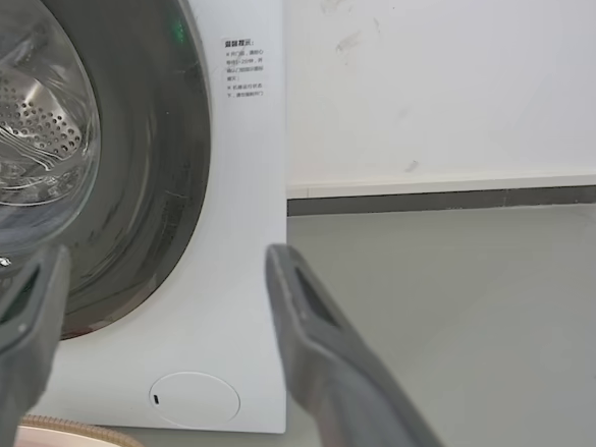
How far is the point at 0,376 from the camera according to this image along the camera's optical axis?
2.82 inches

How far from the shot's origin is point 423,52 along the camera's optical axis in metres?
1.03

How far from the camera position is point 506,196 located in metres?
1.20

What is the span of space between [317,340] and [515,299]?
94.8cm

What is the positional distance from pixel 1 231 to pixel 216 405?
34.2 centimetres

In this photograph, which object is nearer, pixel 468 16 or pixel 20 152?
pixel 20 152

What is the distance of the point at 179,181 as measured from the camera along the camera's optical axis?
1.328 feet

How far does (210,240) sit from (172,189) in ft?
0.34

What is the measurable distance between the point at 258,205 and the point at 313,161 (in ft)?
2.14

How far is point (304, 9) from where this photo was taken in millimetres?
953

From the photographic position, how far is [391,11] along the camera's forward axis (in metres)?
0.99

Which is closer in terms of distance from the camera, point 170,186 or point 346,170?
point 170,186

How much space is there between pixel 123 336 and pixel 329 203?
690 millimetres

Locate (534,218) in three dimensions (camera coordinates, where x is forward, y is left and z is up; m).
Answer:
(1.178, -0.461, 0.009)

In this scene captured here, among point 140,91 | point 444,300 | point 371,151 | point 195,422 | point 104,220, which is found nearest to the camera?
point 140,91

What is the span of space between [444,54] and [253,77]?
71.2 centimetres

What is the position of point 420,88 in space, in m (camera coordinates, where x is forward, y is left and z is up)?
(1.066, -0.223, 0.259)

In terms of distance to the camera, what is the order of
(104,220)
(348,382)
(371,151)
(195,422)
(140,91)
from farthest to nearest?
(371,151) > (195,422) > (104,220) > (140,91) > (348,382)

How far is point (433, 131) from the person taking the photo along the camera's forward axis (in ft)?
3.66

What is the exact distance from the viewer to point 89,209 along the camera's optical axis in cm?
44.4

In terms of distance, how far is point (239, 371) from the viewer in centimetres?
60.2

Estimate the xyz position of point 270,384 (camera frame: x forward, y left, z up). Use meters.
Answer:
(0.617, 0.033, -0.193)

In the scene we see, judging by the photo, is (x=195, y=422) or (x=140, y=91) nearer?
(x=140, y=91)
